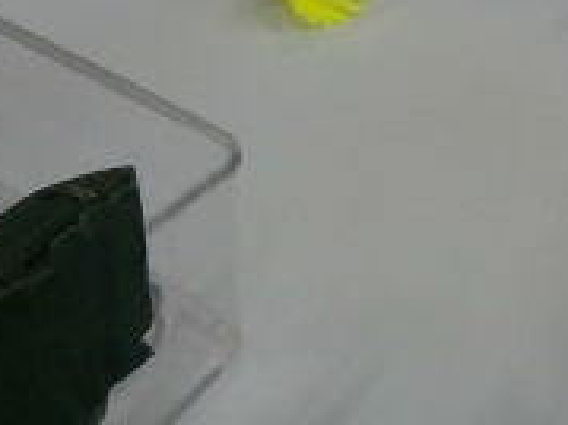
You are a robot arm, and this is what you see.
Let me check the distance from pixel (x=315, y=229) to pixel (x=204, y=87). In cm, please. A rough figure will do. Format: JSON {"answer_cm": 11}
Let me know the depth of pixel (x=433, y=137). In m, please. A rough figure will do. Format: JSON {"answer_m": 0.31}
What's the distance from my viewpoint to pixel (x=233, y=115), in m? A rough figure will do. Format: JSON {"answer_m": 0.32}
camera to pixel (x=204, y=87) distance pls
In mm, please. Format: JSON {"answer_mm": 336}
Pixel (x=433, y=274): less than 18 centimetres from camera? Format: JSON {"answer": false}
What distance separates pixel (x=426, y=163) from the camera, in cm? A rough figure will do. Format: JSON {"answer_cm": 30}
